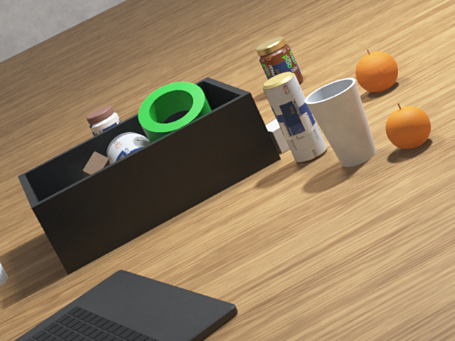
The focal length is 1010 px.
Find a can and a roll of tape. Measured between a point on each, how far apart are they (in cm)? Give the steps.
Can: pixel (294, 117), depth: about 151.7 cm
Roll of tape: pixel (169, 105), depth: about 167.8 cm
Difference across the image: about 19.8 cm
Depth difference = 167.8 - 151.7 = 16.1 cm
Straight-line distance = sqrt(difference across the image^2 + depth difference^2) = sqrt(19.8^2 + 16.1^2) = 25.5 cm
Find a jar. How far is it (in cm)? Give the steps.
Position in the image: (277, 58)
Edges: (263, 71), (293, 58)
Size in pixels = sqrt((293 - 263)^2 + (71 - 58)^2) = 33 px
Physical size: about 6.3 cm
Distance from the camera = focal length * physical size / size in pixels = 1010 * 6.3 / 33 = 192.8 cm
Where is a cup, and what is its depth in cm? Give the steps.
Position in the image: (343, 121)
Edges: (326, 84), (365, 161)
Size in pixels = sqrt((365 - 326)^2 + (161 - 84)^2) = 86 px
Physical size: about 12.6 cm
Distance from the camera = focal length * physical size / size in pixels = 1010 * 12.6 / 86 = 148.0 cm
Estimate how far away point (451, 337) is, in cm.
92.6
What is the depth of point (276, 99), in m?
1.511
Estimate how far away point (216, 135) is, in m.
1.579
